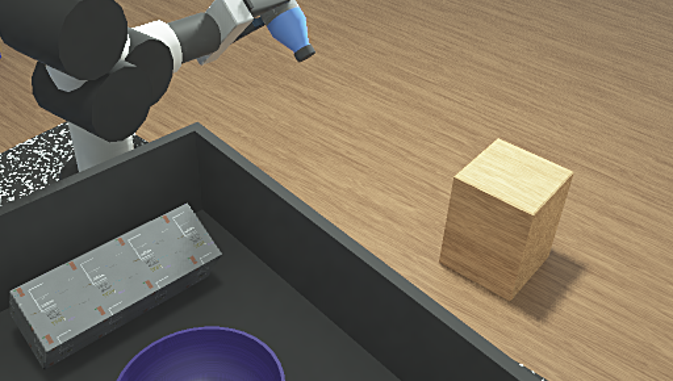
Depth to the box at column 112, row 284, please. Measure in mm. Format: JSON -> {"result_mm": 717}
How far away from the viewer does point column 72, row 17 sit, in mm? Format: JSON -> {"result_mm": 719}
Find the depth of point column 473, row 317. Measure in mm. Format: JSON -> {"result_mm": 2009}
How far would I have to move to get from the box at column 112, row 284 to the bottle at column 281, row 16 in a straight line, in mm? Format: JSON -> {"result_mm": 498}
From this vantage point, how far off is point column 607, row 255, in mm? Format: JSON -> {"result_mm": 2216}
which one closer to camera, point column 310, row 78 or the bottle at column 281, row 16? Format: JSON -> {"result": "bottle at column 281, row 16"}
What's the spatial distance between point column 473, row 317 and point column 366, row 195, in mm? Format: JSON -> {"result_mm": 573}
Which is further into the scene, point column 366, row 195 or point column 11, row 275? Format: JSON -> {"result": "point column 366, row 195"}
